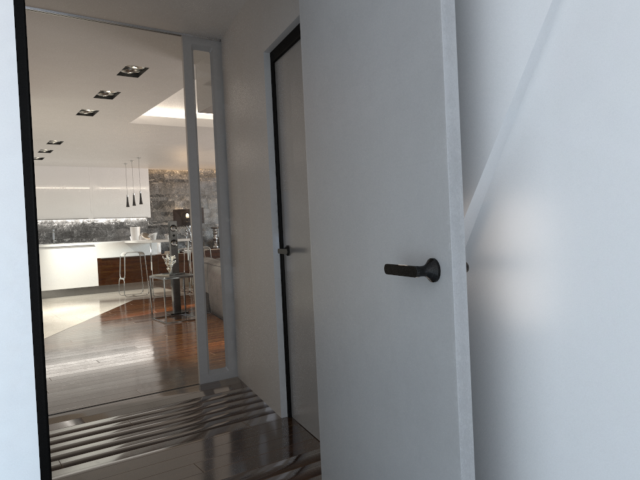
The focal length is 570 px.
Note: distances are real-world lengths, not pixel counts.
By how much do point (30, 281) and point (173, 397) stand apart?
2419 mm

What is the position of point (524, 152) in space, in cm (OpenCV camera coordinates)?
(49, -21, 131)

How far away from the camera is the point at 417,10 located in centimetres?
139

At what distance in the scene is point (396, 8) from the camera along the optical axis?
1.49 meters

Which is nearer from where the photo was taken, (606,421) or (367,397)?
(606,421)

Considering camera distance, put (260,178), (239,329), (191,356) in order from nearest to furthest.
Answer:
(260,178)
(239,329)
(191,356)

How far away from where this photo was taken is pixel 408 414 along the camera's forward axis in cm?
154

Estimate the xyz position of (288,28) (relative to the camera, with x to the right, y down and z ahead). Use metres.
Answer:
(-0.15, -1.07, 2.88)

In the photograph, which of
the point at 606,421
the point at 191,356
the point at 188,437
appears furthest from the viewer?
the point at 191,356

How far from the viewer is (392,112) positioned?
154cm

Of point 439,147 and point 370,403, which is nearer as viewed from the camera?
point 439,147

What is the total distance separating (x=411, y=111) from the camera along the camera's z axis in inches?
56.9

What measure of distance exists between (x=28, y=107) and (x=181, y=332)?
5.05 meters

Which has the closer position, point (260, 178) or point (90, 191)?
point (260, 178)

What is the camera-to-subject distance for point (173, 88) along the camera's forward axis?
224 inches

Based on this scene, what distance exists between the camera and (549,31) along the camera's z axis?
3.98 feet

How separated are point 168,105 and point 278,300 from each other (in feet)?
15.7

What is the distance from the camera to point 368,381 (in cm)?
177

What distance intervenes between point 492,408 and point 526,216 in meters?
0.53

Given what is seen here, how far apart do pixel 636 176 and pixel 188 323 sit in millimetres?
6572

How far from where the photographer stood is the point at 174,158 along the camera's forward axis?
10977 mm

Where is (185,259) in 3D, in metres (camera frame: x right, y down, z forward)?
(-2.83, 0.42, 12.47)

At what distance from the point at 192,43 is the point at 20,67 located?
2.67 m
